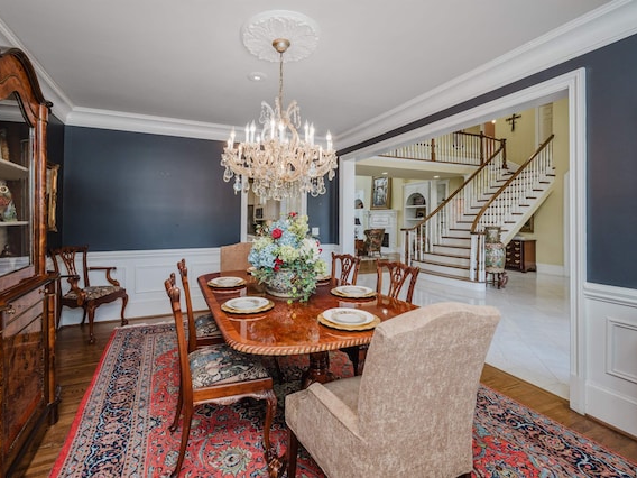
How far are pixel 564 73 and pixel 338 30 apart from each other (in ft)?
5.36

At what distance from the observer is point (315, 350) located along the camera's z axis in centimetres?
139

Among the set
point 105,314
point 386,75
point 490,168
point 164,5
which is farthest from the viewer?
point 490,168

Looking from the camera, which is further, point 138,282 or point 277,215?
point 277,215

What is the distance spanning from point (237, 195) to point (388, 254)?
812 cm

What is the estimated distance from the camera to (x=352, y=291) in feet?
7.76

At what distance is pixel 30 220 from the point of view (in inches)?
71.7

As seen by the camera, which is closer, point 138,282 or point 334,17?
point 334,17

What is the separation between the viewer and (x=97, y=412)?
6.80 ft

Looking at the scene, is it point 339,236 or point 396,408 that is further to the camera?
point 339,236

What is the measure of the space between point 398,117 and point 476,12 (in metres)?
1.72

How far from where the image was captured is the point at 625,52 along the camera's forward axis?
2094 millimetres

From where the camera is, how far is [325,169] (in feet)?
9.54

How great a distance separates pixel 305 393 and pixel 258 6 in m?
2.25

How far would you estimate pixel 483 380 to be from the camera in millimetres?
2709

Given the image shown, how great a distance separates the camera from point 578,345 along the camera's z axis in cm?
231

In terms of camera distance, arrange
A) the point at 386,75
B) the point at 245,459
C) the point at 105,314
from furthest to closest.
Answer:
the point at 105,314, the point at 386,75, the point at 245,459

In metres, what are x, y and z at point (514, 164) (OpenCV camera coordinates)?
(5.46, -2.09, 9.36)

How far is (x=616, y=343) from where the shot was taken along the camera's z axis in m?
2.14

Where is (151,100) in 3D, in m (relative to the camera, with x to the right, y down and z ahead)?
(-1.86, -1.54, 3.55)

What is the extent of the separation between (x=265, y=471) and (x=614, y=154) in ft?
9.13

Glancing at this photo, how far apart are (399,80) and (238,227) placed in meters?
2.89

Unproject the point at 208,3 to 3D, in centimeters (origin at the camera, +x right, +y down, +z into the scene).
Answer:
(-69, -146, 201)
